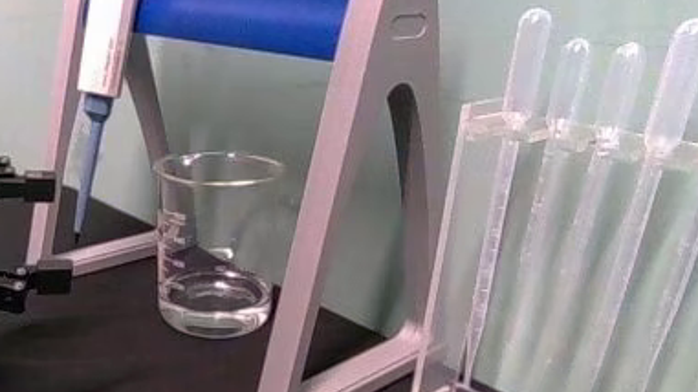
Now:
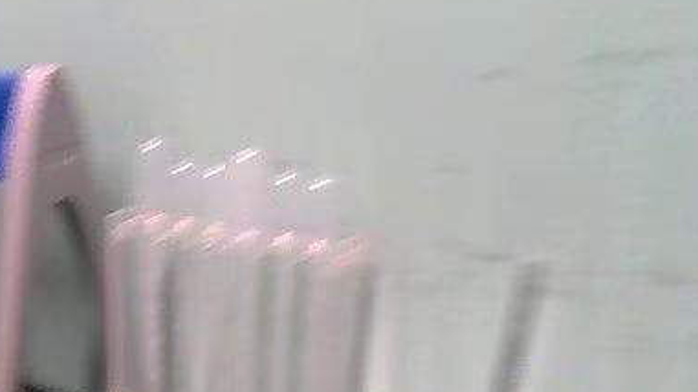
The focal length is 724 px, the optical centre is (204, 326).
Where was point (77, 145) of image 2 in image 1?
[430, 15]
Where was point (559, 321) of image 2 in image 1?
out of view
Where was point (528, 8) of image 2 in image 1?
out of view
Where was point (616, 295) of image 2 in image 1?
out of view
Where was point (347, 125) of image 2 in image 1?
out of view
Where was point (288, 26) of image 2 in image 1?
out of view
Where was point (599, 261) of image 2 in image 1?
out of view
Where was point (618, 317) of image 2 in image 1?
out of view
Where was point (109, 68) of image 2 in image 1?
out of view
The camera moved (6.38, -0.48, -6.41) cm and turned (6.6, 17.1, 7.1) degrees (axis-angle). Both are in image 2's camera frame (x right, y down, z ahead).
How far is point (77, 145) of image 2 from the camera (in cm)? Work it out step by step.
Same point in image 1: (430, 15)
Lens distortion: small
With the camera's turn undone = (430, 15) rotated by (-6.6, -17.1, -7.1) degrees = (171, 109)
Disparity in x = 171 - 77 = 94 px
Pixels from centre = 171 - 204 = -33 px
Depth = (focal length * move right - pixels from centre * move ahead) / disparity = (724 * 6.38 - (-33) * (-6.41)) / 94 = (4619.12 - 211.53) / 94 = 4407.59 / 94 = 46.9 cm
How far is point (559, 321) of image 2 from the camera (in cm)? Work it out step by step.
Same point in image 1: out of view, so can't triangulate
Estimated depth ≈ 39.3 cm
